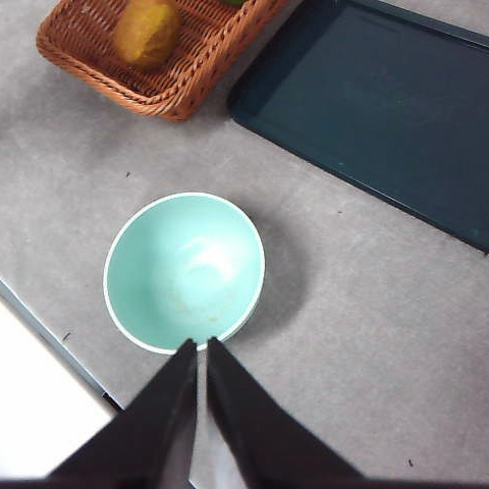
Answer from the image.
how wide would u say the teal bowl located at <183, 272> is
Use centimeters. about 11.8 cm
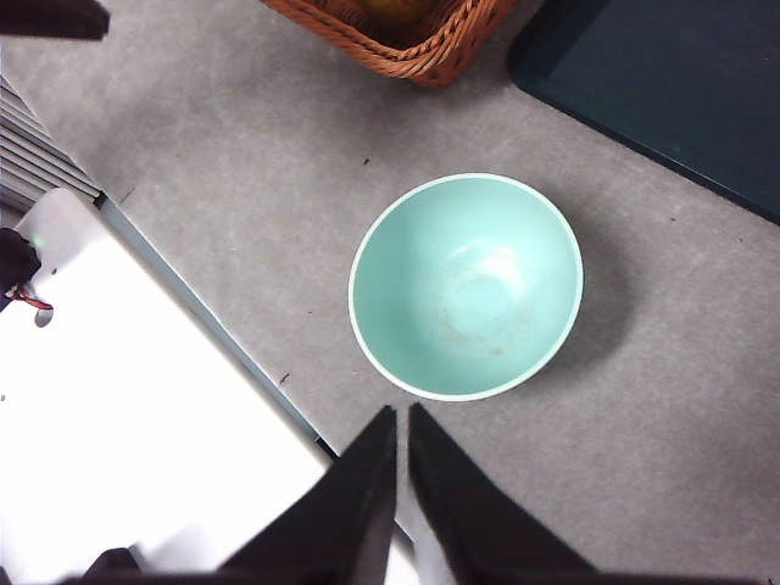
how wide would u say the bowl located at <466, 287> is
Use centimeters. about 12.0 cm
